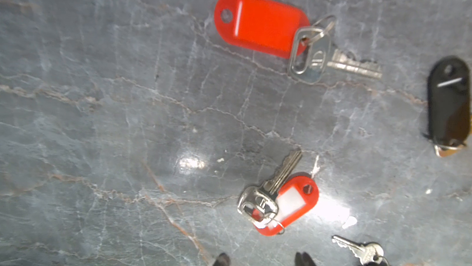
Question: To lose sight of the black-tagged key located at (449,77) as quickly as possible by panning, which way should the camera go, right or left?
Answer: left

Question: Tap the black-tagged key located at (449,77) on its side nearest the red-tagged key located at (257,23). Does it scoot left or right as the camera sees it?
Answer: right

Question: If objects were handed over in order from the top of the image to the bottom, which of the black-tagged key located at (449,77) or the red-tagged key located at (257,23) would be handed over last?
Answer: the black-tagged key

Question: With y measured downward from the top of the image, whose center has the lower y number, the black-tagged key located at (449,77) or the red-tagged key located at (257,23)?
Answer: the red-tagged key

